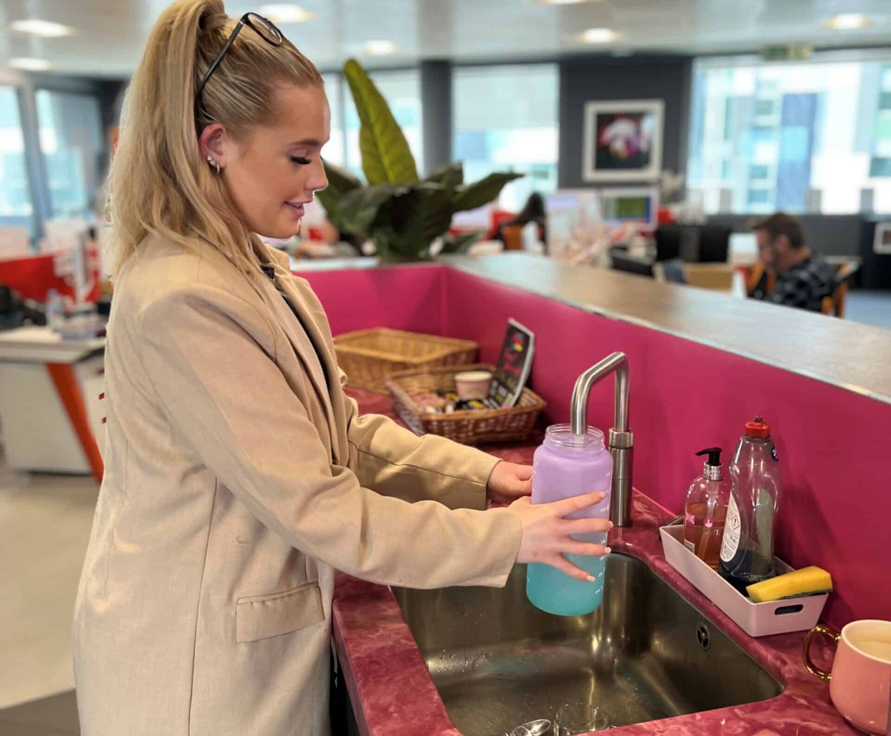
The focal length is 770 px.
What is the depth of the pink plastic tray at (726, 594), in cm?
98.3
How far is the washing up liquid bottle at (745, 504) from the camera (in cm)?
104.1
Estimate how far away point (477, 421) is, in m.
1.70
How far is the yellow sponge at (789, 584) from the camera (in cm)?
96.9
